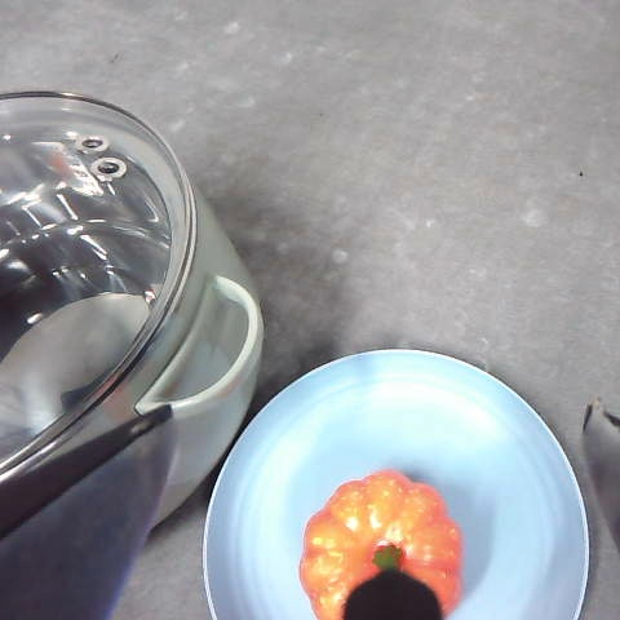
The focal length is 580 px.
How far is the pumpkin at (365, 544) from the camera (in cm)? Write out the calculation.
Real size ≈ 7.5 cm
Endpoints: (304, 548), (461, 538)
Apparent size = √((461 − 304)² + (548 − 538)²) = 157 px
Depth = focal length × real size / apparent size = 580 × 7.5 / 157 = 27.7 cm
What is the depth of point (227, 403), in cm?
30.2
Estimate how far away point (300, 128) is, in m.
0.496
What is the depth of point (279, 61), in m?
0.544
